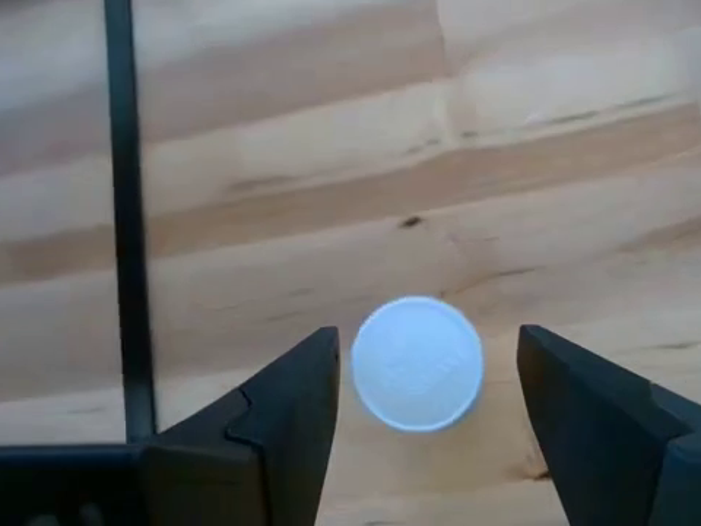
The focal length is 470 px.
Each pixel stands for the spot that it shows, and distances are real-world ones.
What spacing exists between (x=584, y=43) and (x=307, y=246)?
0.121 meters

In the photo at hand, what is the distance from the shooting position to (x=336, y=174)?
0.566 ft

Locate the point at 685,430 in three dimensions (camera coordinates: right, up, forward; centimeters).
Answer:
(4.3, -2.2, 5.7)

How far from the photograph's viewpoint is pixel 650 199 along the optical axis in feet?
0.480

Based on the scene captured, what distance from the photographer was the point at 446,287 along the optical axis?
0.158 m

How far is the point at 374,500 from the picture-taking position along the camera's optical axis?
15.4 cm

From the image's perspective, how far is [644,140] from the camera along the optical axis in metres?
0.149

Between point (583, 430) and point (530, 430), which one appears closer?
point (583, 430)

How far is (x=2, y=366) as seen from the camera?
193mm

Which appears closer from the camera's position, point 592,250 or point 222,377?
point 592,250

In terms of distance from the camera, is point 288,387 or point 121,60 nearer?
point 288,387

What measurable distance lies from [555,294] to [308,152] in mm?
100

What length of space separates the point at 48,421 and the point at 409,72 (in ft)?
0.611

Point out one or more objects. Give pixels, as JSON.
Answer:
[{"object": "white-capped bottle", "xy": [418, 364]}]

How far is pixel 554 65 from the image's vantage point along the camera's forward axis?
6.28 inches

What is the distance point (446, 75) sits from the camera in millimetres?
168

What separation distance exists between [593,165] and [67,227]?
7.79 inches

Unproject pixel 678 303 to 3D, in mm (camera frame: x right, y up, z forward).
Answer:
(104, -13, 140)
